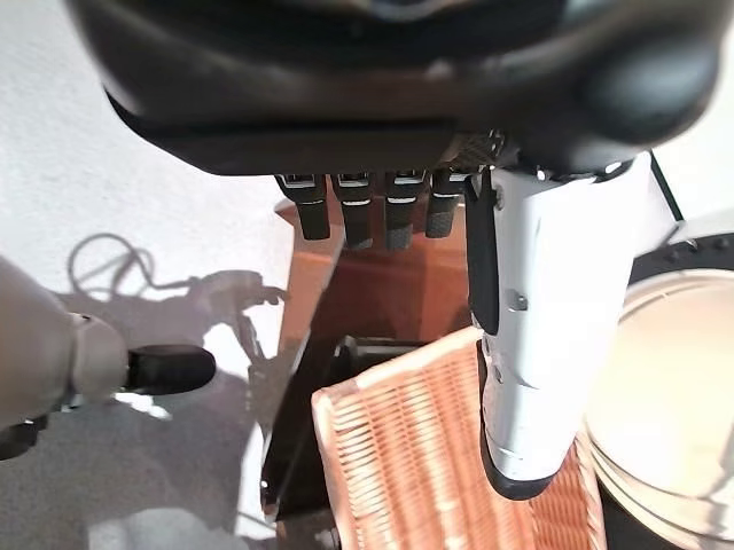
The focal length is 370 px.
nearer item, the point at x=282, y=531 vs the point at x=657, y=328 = the point at x=657, y=328
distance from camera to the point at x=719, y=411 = 0.368 metres
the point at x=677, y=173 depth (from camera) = 1.216 metres
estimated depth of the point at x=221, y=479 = 0.489 metres
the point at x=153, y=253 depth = 0.502 metres
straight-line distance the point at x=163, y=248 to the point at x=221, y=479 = 0.324 metres
